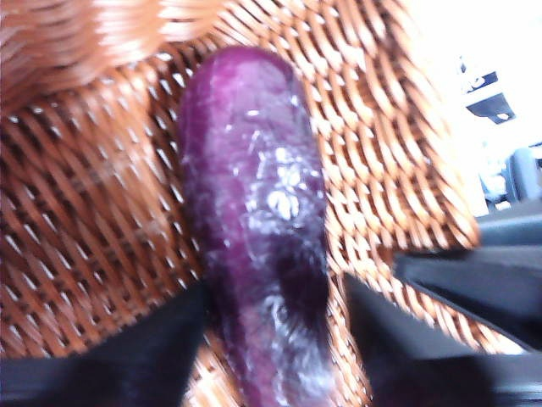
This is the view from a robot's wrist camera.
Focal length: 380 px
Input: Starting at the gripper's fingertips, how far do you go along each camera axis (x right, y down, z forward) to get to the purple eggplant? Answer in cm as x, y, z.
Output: [-0.6, -2.9, -3.6]
